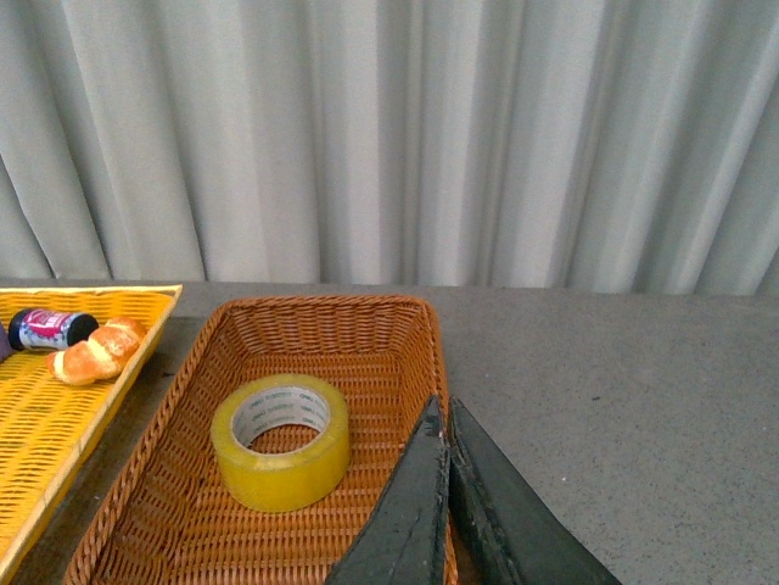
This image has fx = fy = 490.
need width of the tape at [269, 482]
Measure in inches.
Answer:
Maybe 3.9 in.
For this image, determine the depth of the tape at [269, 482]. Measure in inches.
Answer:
The camera is 14.0 in from the tape at [269, 482].
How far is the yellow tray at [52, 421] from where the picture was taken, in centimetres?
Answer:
Its depth is about 46.7 cm.
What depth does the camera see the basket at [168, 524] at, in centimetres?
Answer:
About 35.8 cm from the camera.
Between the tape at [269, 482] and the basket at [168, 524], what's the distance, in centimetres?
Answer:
About 8.3 cm, straight-line.
